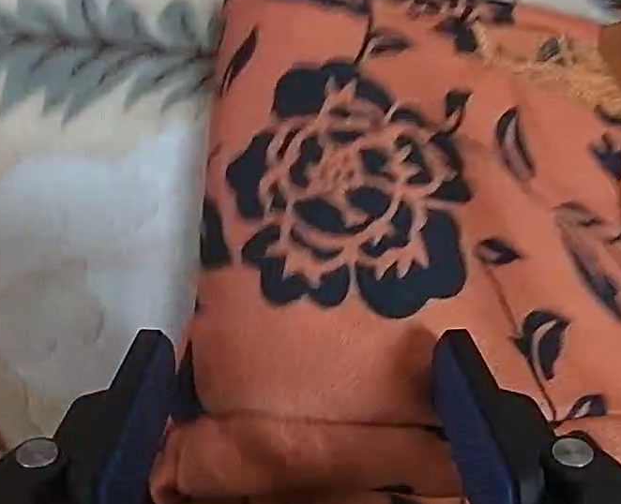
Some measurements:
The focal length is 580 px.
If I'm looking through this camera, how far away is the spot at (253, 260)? Approx. 14.0 cm
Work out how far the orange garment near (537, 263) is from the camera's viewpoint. Approx. 16.1 cm
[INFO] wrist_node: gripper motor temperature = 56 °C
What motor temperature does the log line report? 56 °C
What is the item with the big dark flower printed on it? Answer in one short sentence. It is a folded piece of orange fabric with a dark floral print.
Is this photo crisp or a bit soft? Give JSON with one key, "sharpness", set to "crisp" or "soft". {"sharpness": "soft"}
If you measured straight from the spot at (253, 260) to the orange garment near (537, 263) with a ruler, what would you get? Approx. 8.4 cm
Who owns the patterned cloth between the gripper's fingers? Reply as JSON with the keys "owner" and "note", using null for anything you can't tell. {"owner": null, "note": "The photo doesn't show who owns the cloth, so I can't tell."}
